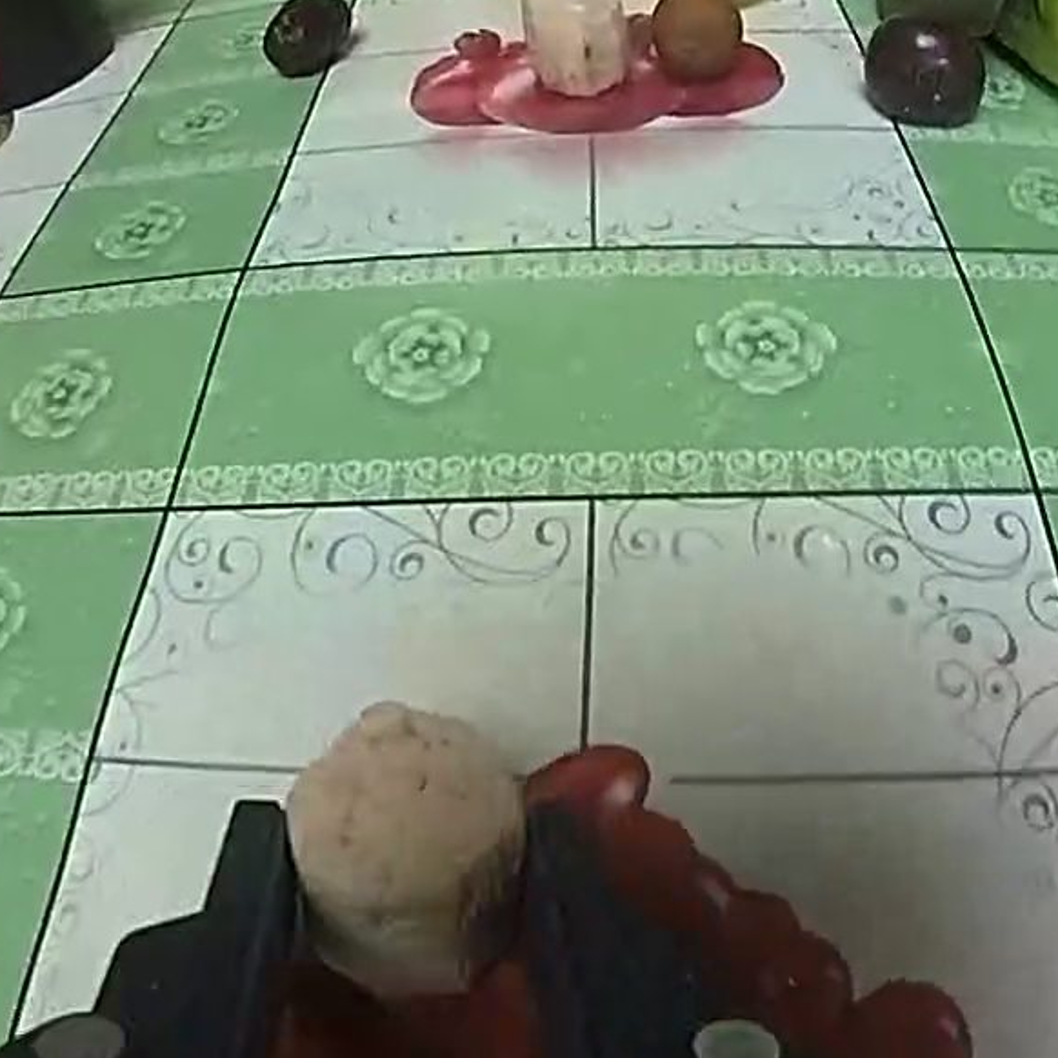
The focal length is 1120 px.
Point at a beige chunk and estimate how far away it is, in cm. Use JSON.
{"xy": [406, 817], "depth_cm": 10.7}
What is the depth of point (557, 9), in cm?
22.6
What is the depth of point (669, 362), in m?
0.177
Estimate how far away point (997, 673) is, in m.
0.131
